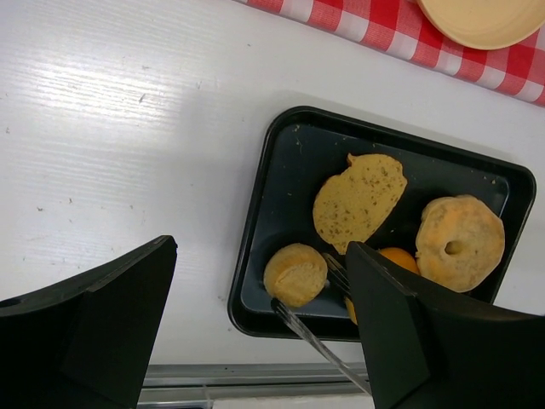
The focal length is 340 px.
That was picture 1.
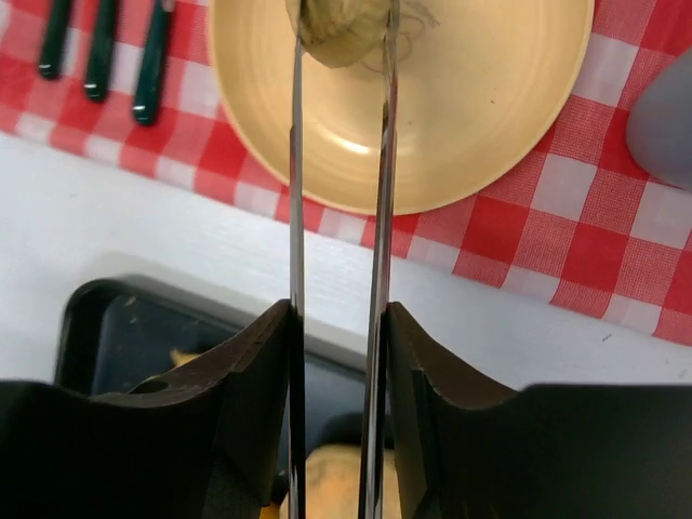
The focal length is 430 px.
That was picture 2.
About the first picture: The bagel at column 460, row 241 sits 36.4 cm from the camera.
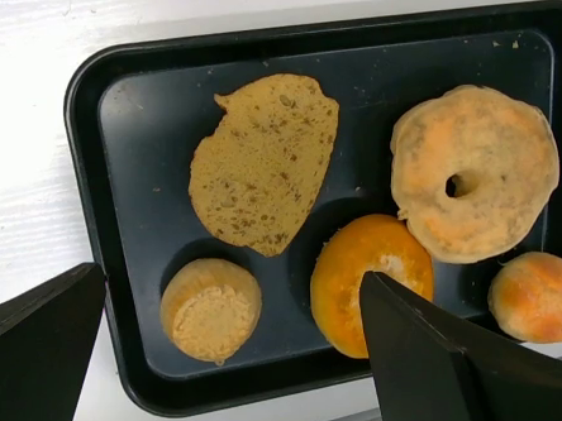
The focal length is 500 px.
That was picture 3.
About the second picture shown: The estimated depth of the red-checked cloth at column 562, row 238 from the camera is 23.4 cm.
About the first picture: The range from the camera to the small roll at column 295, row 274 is 32.8 cm.
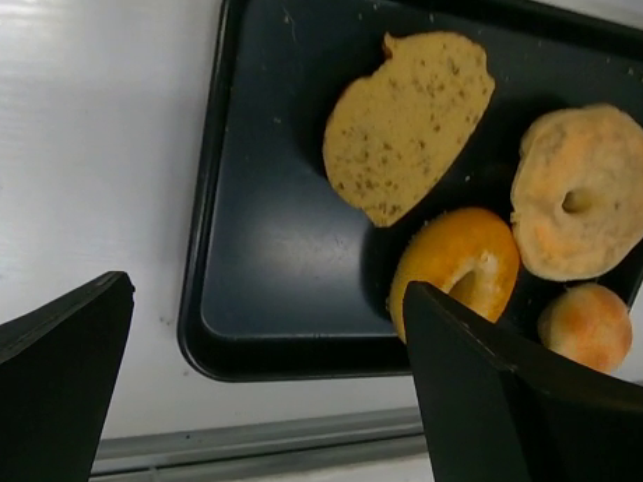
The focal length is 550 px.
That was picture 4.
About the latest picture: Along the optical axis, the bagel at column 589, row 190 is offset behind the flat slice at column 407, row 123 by 4.8 cm.
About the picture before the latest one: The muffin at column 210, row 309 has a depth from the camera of 29.9 cm.
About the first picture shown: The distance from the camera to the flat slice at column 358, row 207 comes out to 33.9 cm.
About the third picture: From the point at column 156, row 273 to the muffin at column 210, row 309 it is 5.0 cm.
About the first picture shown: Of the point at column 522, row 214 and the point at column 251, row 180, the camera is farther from the point at column 522, row 214.
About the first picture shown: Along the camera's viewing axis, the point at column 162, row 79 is 28.7 cm out.
